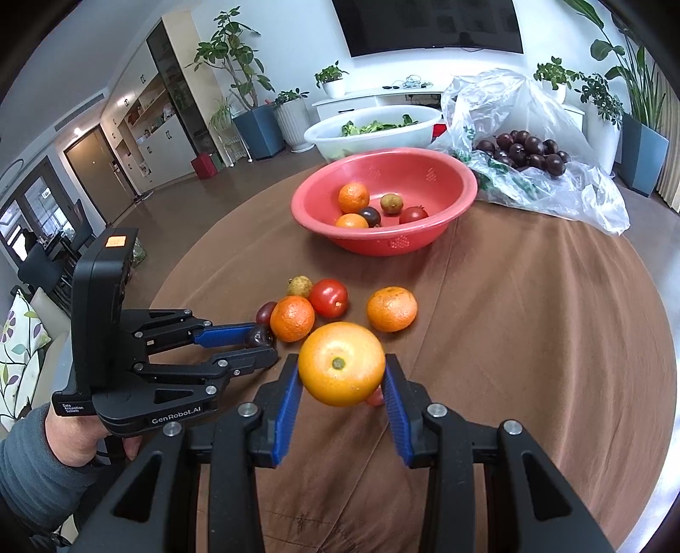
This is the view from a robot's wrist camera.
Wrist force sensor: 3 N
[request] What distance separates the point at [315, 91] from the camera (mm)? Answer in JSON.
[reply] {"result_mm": 1732}
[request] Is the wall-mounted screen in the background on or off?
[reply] It looks off
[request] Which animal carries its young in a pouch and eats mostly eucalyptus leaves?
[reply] The koala carries its young in a pouch and eats mostly eucalyptus leaves.
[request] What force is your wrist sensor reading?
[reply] My wrist force sensor is reading 3 N.
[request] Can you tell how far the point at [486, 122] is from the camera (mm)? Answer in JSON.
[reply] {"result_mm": 265}
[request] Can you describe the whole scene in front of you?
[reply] A round table with a brown cloth stands in a bright living area with potted plants and a wall-mounted screen behind it. On the table are two bowls, a clear plastic bag of dark round fruit, and some loose fruit. Two black grippers with blue parts are in the foreground, one of them held by a person at the left.
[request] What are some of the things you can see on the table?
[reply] Bowls, fruit, a tomato, a plastic bag
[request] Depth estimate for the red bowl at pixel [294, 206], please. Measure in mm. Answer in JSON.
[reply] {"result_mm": 255}
